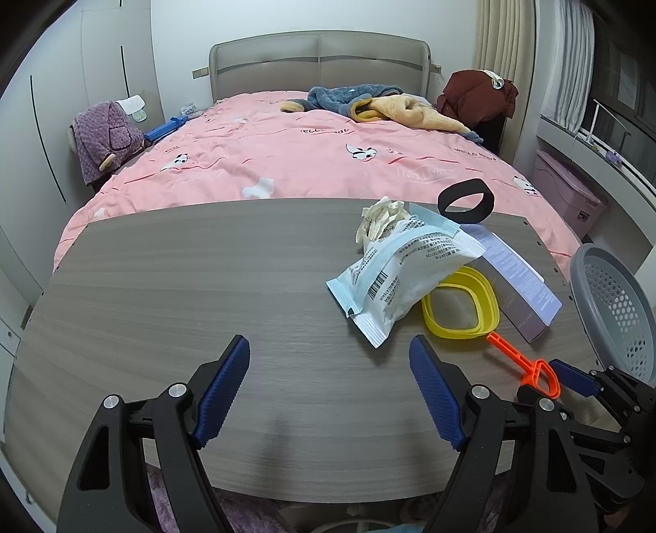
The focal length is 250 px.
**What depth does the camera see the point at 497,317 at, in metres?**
Looks like 0.176 metres.

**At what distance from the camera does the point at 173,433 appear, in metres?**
0.052 metres from the camera.

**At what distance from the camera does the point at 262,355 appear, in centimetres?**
Depth: 17.6 centimetres.

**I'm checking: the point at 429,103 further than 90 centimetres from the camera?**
yes

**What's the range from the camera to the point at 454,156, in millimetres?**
About 535 millimetres from the camera.

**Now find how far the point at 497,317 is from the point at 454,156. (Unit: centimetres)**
Best guess: 53.2 centimetres.

